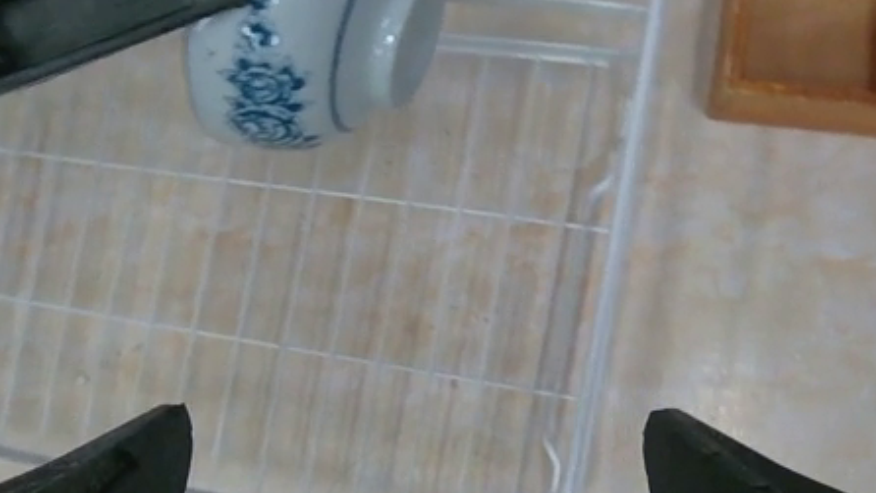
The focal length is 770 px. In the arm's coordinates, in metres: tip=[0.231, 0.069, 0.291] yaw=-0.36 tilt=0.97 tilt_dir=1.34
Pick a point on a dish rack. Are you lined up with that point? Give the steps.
Dish rack: pixel (372, 311)
Spot straight below the gripper: (512, 388)
Error right in the picture: about -0.081 m
Error up in the picture: about 0.043 m
Picture right, in the arm's axes = (cos(yaw), sin(yaw)) = (cos(-0.36), sin(-0.36)) = (0.936, -0.352)
Picture up, in the arm's axes = (-sin(yaw), cos(yaw)) = (0.352, 0.936)
Move = error right * picture right + error up * picture up = -0.081 * (0.936, -0.352) + 0.043 * (0.352, 0.936) = (-0.061, 0.069) m
Target = tip + move = (0.231, 0.069) + (-0.061, 0.069) = (0.170, 0.138) m
Distance to move = sqrt((-0.061)^2 + 0.069^2) = 0.092 m
Lined up (within 0.02 m)? 0.092 >= 0.02, so no
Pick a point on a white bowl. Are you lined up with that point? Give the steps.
White bowl: pixel (332, 42)
Spot straight below the gripper: (512, 388)
Error right in the picture: about -0.043 m
Error up in the picture: about 0.110 m
Picture right, in the arm's axes = (cos(yaw), sin(yaw)) = (cos(-0.36), sin(-0.36)) = (0.936, -0.352)
Picture up, in the arm's axes = (-sin(yaw), cos(yaw)) = (0.352, 0.936)
Move = error right * picture right + error up * picture up = -0.043 * (0.936, -0.352) + 0.110 * (0.352, 0.936) = (-0.002, 0.118) m
Target = tip + move = (0.231, 0.069) + (-0.002, 0.118) = (0.229, 0.187) m
Distance to move = sqrt((-0.002)^2 + 0.118^2) = 0.118 m
Lined up (within 0.02 m)? 0.118 >= 0.02, so no
